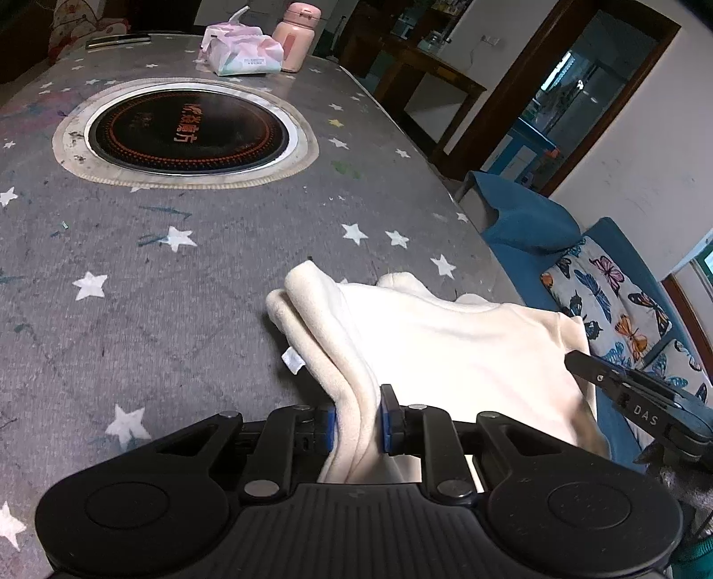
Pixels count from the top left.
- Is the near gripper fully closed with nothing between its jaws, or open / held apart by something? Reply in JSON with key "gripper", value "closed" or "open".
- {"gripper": "open"}
- What's the z-distance of the surface at x=164, y=262 from the camera? Report lengths in m. Round it.
- around 0.18 m
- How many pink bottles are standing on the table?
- There is one pink bottle on the table.
- What's the depth of the round hob seen at x=187, y=129 in this frame? Report lengths in m. Round it.
- around 0.28 m
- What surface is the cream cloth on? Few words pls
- A grey table cover with white stars
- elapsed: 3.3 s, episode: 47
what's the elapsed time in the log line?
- 3.3 s
